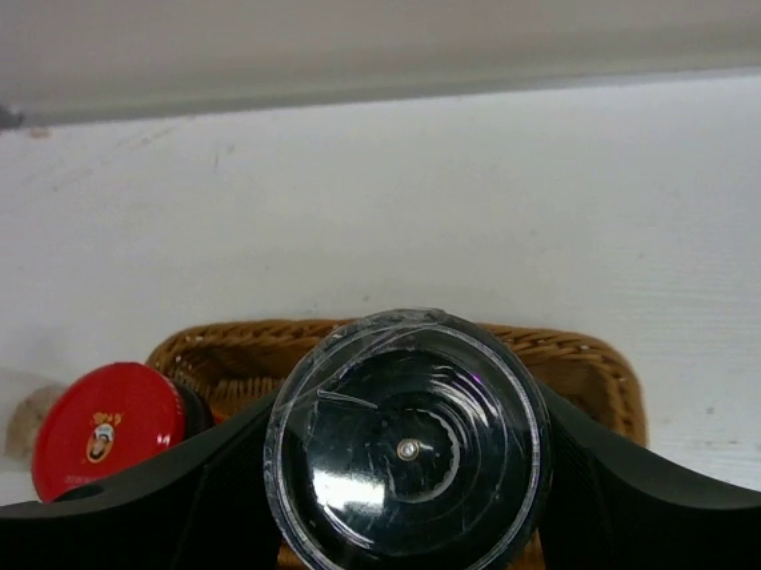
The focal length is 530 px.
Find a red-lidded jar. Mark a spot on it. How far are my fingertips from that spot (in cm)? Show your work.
Where the fingertips would meet: pixel (411, 392), depth ≈ 14.9 cm
Red-lidded jar: pixel (123, 413), depth ≈ 21.7 cm
Forward = object depth − fingertip depth = 21.7 − 14.9 = 6.8 cm
Right of the fingertips ≈ -12.3 cm
Down from the fingertips ≈ 1.8 cm
Straight-line distance = √(forward² + right² + down²) = √(6.8² + (-12.3)² + 1.8²) = 14.2 cm
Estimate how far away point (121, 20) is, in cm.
46.9
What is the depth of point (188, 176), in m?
0.48
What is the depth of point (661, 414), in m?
0.31
